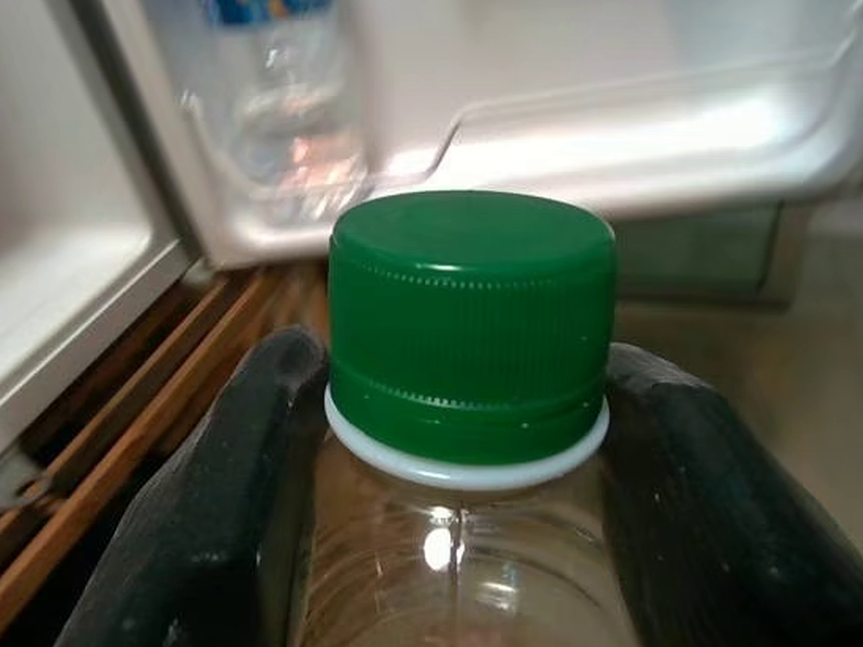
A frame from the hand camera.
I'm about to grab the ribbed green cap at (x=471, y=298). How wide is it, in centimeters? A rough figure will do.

3 centimeters

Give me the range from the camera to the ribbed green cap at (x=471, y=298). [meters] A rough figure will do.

0.06 meters

